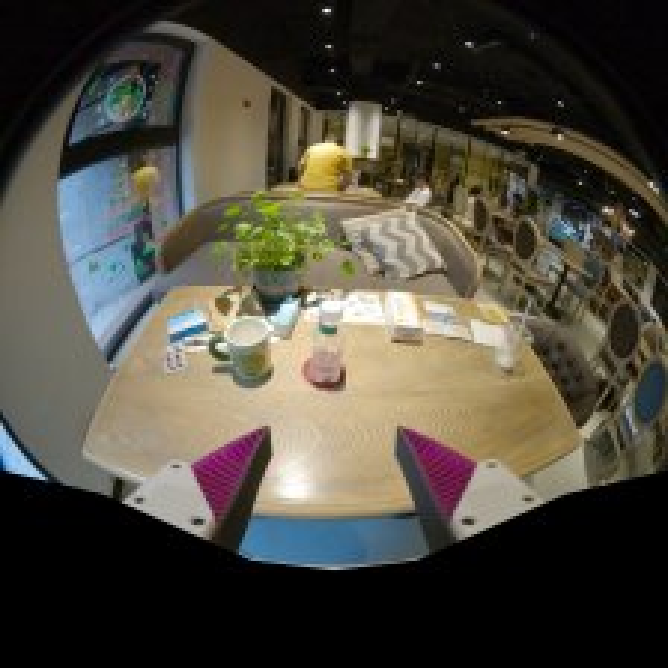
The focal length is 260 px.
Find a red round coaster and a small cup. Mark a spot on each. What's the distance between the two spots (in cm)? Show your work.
Red round coaster: pixel (308, 374), depth ≈ 52.2 cm
Small cup: pixel (254, 362), depth ≈ 46.6 cm
Gap in the image plane ≈ 9.9 cm
Depth gap = 52.2 − 46.6 = 5.6 cm
Distance = √(gap in the image plane² + depth gap²) = √(9.9² + 5.6²) = 11.4 cm
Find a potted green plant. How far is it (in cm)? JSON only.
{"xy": [275, 246], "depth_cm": 57.8}
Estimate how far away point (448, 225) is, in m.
1.424
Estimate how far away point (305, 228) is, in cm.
57.6
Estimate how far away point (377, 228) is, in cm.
138.2
